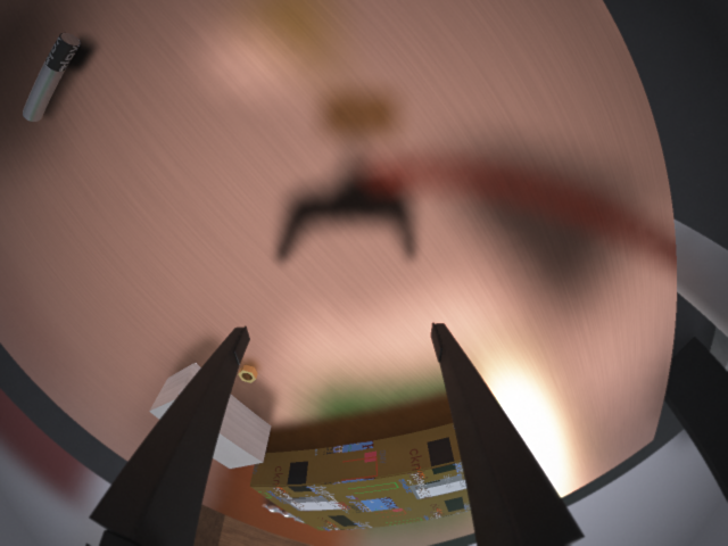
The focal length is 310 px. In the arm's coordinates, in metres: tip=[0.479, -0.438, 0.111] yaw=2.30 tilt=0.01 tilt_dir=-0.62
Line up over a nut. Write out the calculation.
Nut: at (246, 375)
Spot straight below the gripper: (341, 287)
Offset right in the picture ≈ -0.061 m
Offset up in the picture ≈ -0.059 m
Picture right, in the arm's axes = (cos(yaw), sin(yaw)) = (cos(2.30), sin(2.30)) = (-0.666, 0.746)
Picture up, in the arm's axes = (-sin(yaw), cos(yaw)) = (-0.746, -0.666)
Move = offset right * picture right + offset up * picture up = -0.061 * (-0.666, 0.746) + (-0.059) * (-0.746, -0.666) = (0.085, -0.006) m
Target = tip + move = (0.479, -0.438) + (0.085, -0.006) = (0.564, -0.444) m
Distance to move = sqrt(0.085^2 + (-0.006)^2) = 0.085 m
Lined up before moving (within 0.02 m)? 0.085 >= 0.02, so no
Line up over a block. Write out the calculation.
Block: at (236, 429)
Spot straight below the gripper: (341, 287)
Offset right in the picture ≈ -0.073 m
Offset up in the picture ≈ -0.092 m
Picture right, in the arm's axes = (cos(yaw), sin(yaw)) = (cos(2.30), sin(2.30)) = (-0.666, 0.746)
Picture up, in the arm's axes = (-sin(yaw), cos(yaw)) = (-0.746, -0.666)
Move = offset right * picture right + offset up * picture up = -0.073 * (-0.666, 0.746) + (-0.092) * (-0.746, -0.666) = (0.117, 0.007) m
Target = tip + move = (0.479, -0.438) + (0.117, 0.007) = (0.596, -0.431) m
Distance to move = sqrt(0.117^2 + 0.007^2) = 0.117 m
Lined up before moving (within 0.02 m)? 0.117 >= 0.02, so no
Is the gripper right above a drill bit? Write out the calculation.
Drill bit: at (275, 509)
Spot straight below the gripper: (341, 287)
Offset right in the picture ≈ -0.100 m
Offset up in the picture ≈ -0.302 m
Picture right, in the arm's axes = (cos(yaw), sin(yaw)) = (cos(2.30), sin(2.30)) = (-0.666, 0.746)
Picture up, in the arm's axes = (-sin(yaw), cos(yaw)) = (-0.746, -0.666)
Move = offset right * picture right + offset up * picture up = -0.100 * (-0.666, 0.746) + (-0.302) * (-0.746, -0.666) = (0.292, 0.127) m
Target = tip + move = (0.479, -0.438) + (0.292, 0.127) = (0.771, -0.311) m
Distance to move = sqrt(0.292^2 + 0.127^2) = 0.318 m
Lined up (within 0.02 m)? 0.318 >= 0.02, so no
